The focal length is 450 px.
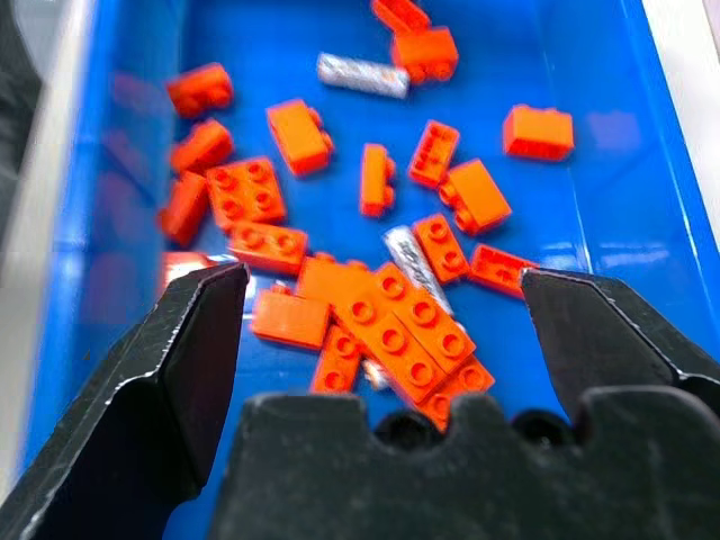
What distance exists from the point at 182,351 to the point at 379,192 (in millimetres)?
154

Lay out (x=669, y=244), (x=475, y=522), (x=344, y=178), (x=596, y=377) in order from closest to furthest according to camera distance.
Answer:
1. (x=475, y=522)
2. (x=596, y=377)
3. (x=669, y=244)
4. (x=344, y=178)

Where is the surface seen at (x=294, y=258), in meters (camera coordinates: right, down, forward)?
(-0.025, -0.004, 0.187)

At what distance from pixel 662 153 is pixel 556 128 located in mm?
56

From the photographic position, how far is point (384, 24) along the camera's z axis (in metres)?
0.25

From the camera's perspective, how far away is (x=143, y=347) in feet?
0.20

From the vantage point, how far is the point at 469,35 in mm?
254

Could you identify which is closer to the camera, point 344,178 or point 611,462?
point 611,462

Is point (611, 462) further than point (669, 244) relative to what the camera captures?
No

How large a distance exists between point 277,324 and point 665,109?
0.18 meters

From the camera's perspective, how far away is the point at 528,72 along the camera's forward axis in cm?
24.8

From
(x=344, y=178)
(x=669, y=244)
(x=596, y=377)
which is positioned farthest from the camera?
(x=344, y=178)

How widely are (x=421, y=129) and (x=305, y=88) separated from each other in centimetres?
6.5

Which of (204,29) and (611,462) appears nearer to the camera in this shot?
(611,462)

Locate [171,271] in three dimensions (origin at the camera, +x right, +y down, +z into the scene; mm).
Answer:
(-77, 2, 187)

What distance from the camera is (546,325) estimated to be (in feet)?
0.29

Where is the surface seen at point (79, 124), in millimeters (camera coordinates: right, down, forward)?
(-96, -50, 154)

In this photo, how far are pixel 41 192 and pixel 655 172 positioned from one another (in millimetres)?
277

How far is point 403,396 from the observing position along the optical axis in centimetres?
18.0

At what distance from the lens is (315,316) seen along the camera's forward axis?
0.18 metres

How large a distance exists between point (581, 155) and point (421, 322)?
12.7cm

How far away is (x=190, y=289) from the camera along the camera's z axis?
72 mm

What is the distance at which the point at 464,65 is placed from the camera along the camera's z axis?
0.810 ft
